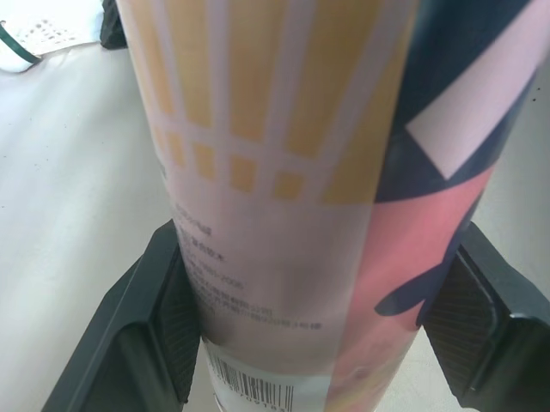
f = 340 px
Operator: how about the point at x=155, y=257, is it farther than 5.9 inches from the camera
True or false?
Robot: False.
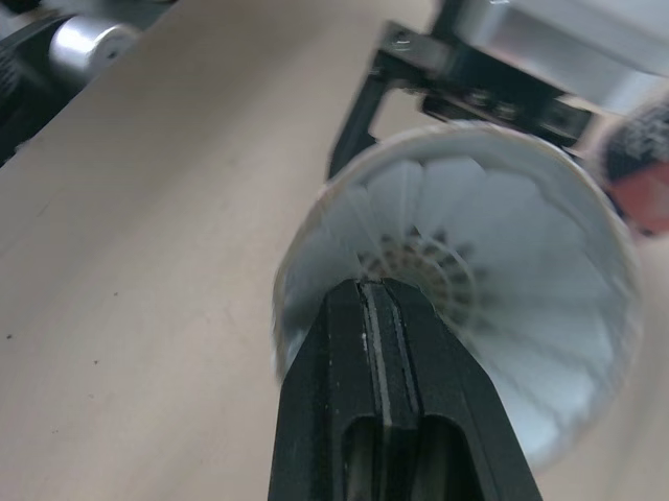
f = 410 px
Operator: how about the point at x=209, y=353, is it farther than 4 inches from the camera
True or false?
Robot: True.
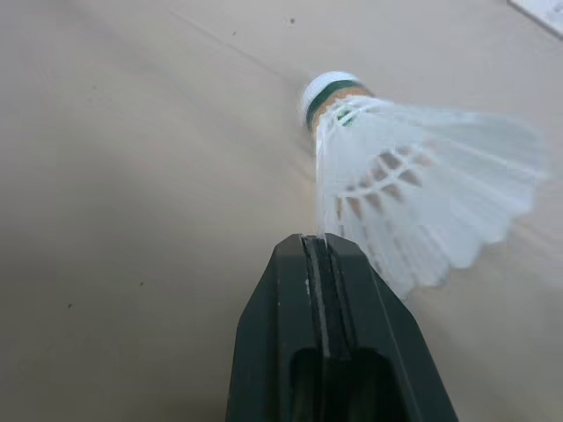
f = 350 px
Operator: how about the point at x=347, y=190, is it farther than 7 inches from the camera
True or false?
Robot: False.
